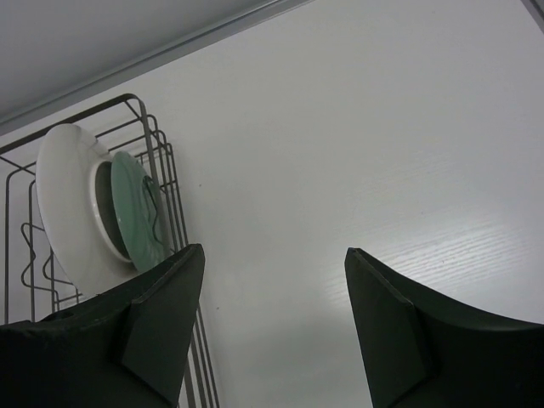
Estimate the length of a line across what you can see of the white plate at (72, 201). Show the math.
Actual size ≈ 6.7 cm
Edges: (42, 217), (112, 202)
Apparent size = sqrt((112 - 42)^2 + (217 - 202)^2) = 72 px
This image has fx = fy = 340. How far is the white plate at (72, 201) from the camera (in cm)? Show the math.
Depth = focal length * actual size / apparent size = 340 * 6.7 / 72 = 31.6 cm
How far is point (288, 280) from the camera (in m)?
0.399
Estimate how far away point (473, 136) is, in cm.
39.2
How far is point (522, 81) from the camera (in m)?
0.395
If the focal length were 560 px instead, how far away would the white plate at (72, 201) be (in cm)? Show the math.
Depth = focal length * actual size / apparent size = 560 * 6.7 / 72 = 52.1 cm
